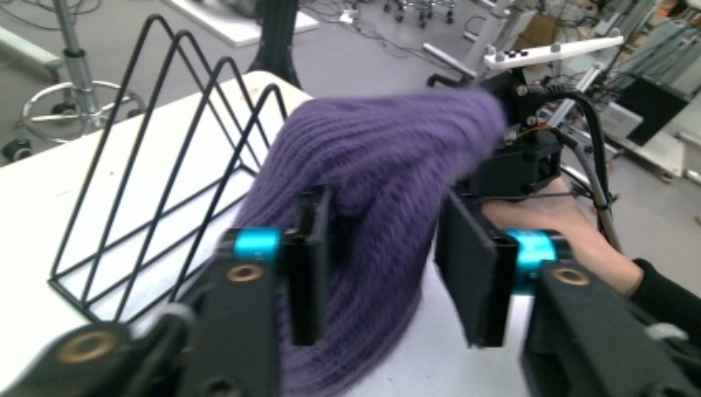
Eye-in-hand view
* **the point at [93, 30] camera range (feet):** 5.3
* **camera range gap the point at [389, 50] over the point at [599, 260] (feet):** 7.1
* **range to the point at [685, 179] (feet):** 7.6
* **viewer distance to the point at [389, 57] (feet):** 7.8
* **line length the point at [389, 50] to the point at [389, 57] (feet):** 0.3
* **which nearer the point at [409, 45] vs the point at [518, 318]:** point at [518, 318]
